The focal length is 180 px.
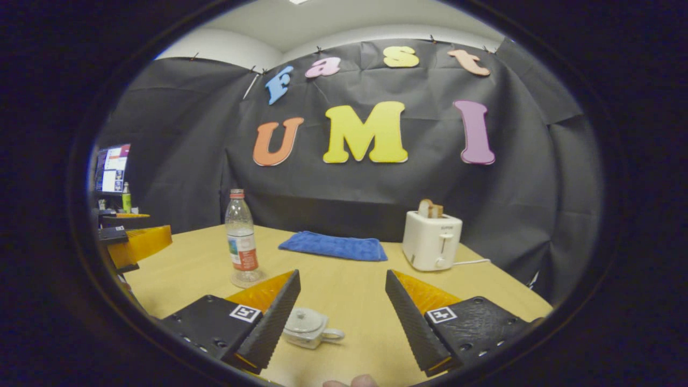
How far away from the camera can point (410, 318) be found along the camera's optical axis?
0.237ft

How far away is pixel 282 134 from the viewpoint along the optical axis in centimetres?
81.6

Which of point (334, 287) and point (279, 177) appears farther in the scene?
point (279, 177)

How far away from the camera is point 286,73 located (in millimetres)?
860

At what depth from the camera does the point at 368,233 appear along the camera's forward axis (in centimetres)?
67.7

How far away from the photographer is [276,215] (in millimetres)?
792

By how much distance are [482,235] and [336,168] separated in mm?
694

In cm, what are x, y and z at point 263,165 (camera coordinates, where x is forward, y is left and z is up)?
(82.5, 44.2, 19.8)

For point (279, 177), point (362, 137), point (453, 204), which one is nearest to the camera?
point (453, 204)

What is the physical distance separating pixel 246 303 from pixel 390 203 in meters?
0.603

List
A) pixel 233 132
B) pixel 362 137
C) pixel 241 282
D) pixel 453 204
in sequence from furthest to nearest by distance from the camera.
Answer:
pixel 233 132 → pixel 362 137 → pixel 453 204 → pixel 241 282

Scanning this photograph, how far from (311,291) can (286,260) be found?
17.5 cm

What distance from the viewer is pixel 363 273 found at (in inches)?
16.15

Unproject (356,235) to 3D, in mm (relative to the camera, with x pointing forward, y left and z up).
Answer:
(692, -44, -176)

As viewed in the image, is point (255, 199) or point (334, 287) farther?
point (255, 199)

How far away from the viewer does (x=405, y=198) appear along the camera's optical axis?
0.611 metres

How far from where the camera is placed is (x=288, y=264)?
428mm

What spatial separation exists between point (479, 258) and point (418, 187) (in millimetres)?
379

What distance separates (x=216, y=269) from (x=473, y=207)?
0.871 m

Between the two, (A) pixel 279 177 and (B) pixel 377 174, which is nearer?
(B) pixel 377 174

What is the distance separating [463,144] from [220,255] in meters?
0.931

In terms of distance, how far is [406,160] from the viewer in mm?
604

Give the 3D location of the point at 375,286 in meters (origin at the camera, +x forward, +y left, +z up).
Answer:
(0.342, -0.068, -0.234)
